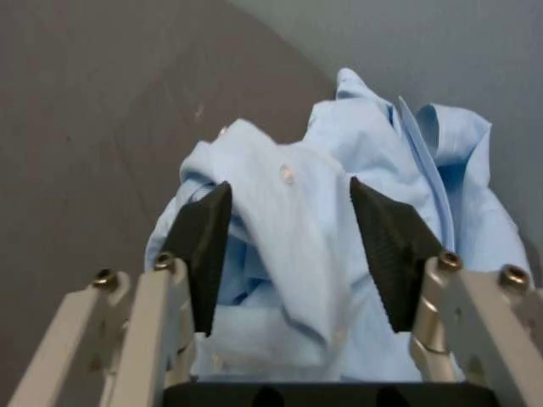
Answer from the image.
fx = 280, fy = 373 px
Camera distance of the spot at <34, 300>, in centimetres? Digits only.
24.3

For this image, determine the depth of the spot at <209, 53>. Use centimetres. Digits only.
48.8

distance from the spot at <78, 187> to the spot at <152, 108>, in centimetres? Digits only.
12.9

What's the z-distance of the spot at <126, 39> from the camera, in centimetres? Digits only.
43.0

